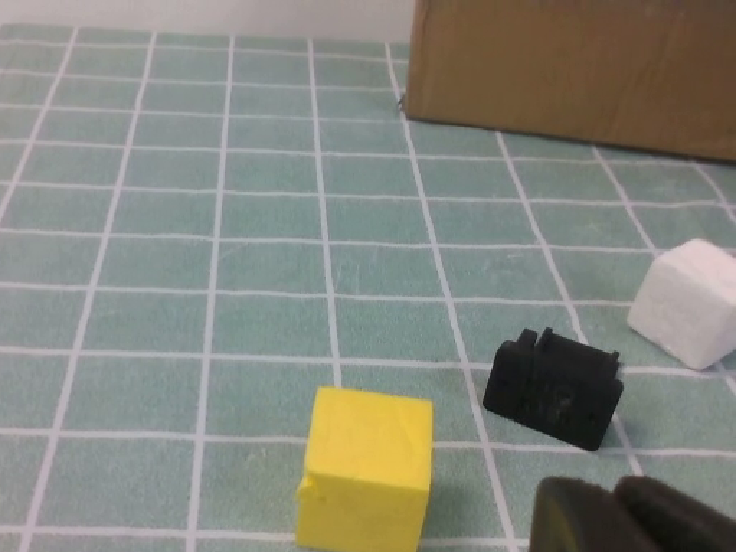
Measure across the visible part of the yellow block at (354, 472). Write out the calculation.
Real size ≈ 3.5 cm
Edge pixels: (303, 464), (429, 485)
Apparent size = sqrt((429 - 303)^2 + (485 - 464)^2) = 128 px
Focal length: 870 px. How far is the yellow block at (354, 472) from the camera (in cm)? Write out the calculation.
Depth = focal length * real size / apparent size = 870 * 3.5 / 128 = 23.8 cm
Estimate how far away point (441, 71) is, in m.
0.452
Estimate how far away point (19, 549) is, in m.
0.257
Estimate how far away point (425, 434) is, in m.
0.250
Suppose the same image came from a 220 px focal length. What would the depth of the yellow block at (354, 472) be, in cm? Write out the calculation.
Depth = focal length * real size / apparent size = 220 * 3.5 / 128 = 6.0 cm
